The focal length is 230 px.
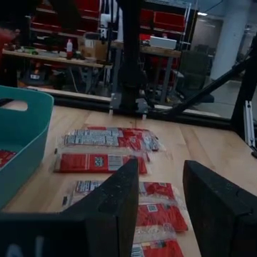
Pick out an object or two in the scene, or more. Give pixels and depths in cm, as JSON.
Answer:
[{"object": "workbench", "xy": [49, 57], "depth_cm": 275.7}]

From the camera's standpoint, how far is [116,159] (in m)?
0.47

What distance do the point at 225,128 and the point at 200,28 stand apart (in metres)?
4.44

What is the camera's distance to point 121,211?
6.5cm

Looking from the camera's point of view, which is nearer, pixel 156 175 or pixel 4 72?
pixel 156 175

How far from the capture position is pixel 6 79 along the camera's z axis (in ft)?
9.28

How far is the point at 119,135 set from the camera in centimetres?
57.5

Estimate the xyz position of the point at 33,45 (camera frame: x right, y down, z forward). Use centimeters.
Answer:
(-134.1, -118.4, 337.8)

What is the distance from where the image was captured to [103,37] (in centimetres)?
287.7

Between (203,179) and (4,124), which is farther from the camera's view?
(4,124)

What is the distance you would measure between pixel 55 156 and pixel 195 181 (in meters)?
0.42

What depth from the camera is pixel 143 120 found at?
75.4 centimetres

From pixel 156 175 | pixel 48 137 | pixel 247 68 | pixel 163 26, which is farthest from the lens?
pixel 163 26

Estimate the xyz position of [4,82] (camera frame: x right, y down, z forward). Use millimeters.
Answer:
(-1448, -536, 2782)

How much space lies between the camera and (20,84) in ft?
9.60

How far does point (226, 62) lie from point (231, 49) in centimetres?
26.4

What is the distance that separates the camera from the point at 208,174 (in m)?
0.09
